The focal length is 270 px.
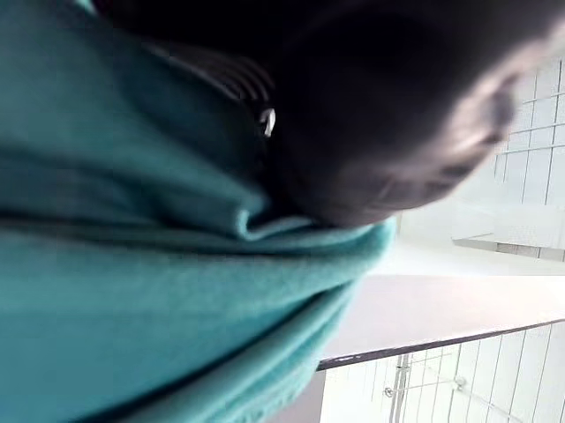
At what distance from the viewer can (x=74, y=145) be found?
2.03 inches

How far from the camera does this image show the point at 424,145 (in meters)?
0.052

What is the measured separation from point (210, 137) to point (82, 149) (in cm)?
2.5

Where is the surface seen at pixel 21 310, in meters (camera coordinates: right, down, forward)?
(-0.043, 0.014, 0.042)

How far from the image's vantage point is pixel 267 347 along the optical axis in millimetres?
75

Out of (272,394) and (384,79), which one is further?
(272,394)

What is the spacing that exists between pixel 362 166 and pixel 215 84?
38 millimetres

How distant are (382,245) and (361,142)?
0.039 m

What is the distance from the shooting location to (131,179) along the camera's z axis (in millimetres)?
58

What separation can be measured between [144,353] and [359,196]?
2.30 inches

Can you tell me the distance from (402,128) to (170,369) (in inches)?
2.66

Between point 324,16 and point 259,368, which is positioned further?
point 259,368

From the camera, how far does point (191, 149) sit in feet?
0.200

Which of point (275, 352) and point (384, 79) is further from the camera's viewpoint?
point (275, 352)

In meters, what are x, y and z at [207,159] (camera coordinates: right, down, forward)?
(-0.019, -0.014, 0.062)

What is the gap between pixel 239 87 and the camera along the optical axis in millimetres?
62

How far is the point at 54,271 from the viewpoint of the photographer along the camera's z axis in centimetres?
4.5

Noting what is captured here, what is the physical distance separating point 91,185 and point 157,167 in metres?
0.013

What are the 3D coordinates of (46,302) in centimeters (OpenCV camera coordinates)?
(-4.1, 1.4, 4.5)

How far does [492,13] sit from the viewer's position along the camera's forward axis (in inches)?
1.45

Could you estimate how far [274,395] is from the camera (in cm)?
7.9
